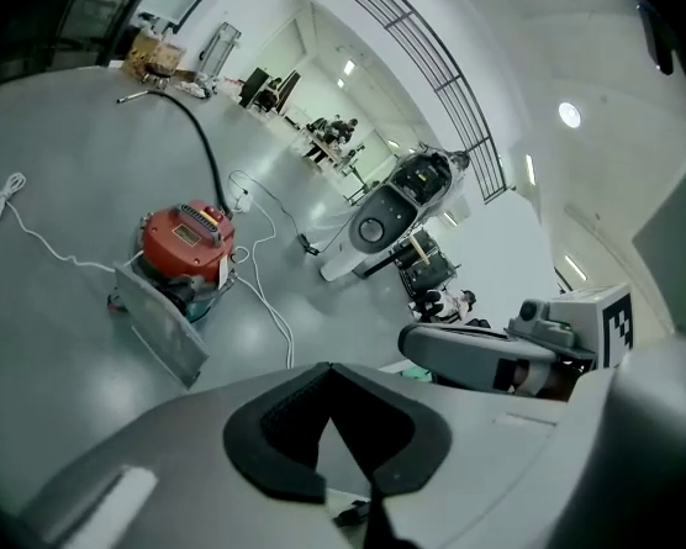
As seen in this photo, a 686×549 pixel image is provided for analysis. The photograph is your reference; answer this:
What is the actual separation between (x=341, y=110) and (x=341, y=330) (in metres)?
6.375

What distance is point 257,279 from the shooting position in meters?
0.989

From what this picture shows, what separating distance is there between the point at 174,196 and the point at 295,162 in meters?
2.593

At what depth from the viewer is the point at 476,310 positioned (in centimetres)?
334.5

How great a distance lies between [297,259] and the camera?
1.415 meters

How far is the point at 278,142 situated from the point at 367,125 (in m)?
3.670

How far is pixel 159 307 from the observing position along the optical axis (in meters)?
0.259

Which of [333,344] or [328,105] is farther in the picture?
[328,105]

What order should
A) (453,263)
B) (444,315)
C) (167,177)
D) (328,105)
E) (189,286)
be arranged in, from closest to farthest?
(189,286) → (167,177) → (444,315) → (453,263) → (328,105)

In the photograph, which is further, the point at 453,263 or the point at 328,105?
the point at 328,105

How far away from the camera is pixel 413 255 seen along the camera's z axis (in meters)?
4.085

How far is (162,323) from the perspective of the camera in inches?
10.45

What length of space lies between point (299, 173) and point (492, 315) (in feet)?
14.377

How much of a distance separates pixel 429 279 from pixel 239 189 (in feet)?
11.619

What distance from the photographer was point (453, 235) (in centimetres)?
429.9

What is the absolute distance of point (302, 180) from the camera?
256.1 cm

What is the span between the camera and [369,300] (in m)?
2.079

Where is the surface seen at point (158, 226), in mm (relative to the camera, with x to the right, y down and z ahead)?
(-398, -106, 288)

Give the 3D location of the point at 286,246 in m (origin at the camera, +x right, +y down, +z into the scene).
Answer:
(-0.433, -0.222, 1.389)

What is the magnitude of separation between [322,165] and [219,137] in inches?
119.79

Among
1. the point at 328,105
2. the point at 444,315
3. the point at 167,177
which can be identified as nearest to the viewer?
the point at 167,177

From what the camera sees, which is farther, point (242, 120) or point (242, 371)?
point (242, 120)

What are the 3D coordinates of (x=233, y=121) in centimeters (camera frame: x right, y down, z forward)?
(-147.9, -215.9, 189.4)
